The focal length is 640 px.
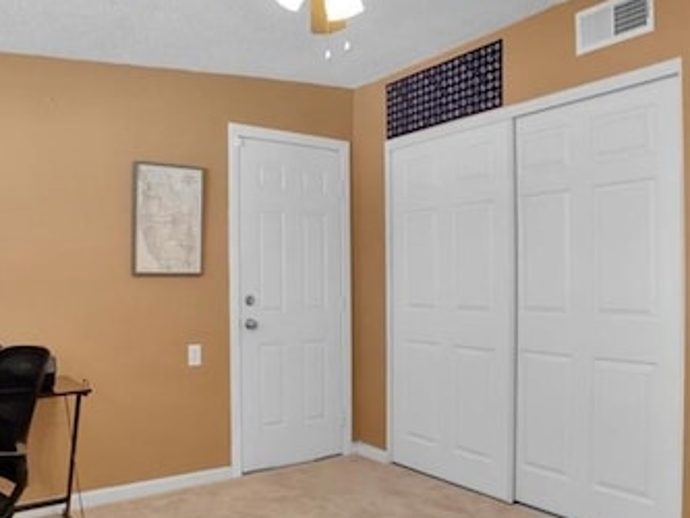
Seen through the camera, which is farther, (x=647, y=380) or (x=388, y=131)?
(x=388, y=131)

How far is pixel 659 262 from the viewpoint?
111 inches

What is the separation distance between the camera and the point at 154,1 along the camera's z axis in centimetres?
280

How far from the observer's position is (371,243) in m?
4.28

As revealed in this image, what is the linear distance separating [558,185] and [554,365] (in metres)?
0.88

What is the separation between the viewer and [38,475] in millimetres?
3209

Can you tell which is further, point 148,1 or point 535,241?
point 535,241

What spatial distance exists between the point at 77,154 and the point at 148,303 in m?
0.90

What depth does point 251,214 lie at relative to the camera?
3.92 m

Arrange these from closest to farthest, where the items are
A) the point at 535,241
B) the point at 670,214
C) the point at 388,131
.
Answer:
the point at 670,214 < the point at 535,241 < the point at 388,131

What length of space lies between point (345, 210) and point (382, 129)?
0.57 metres

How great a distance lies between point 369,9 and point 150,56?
4.14ft

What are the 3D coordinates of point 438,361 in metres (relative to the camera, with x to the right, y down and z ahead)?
(0.54, 0.61, 3.82)

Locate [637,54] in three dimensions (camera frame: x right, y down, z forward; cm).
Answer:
(123, -86, 288)

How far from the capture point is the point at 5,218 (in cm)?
320

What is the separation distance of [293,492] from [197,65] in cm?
250

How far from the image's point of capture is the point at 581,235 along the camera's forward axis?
3.12 m

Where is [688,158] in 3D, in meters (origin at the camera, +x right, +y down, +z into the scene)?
(1.37, -0.40, 2.71)

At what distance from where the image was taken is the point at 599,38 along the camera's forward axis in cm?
301

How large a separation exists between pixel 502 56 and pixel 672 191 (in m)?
1.15

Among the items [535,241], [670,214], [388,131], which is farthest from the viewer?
[388,131]

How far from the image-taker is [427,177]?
3896 millimetres

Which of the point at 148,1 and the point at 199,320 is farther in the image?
the point at 199,320
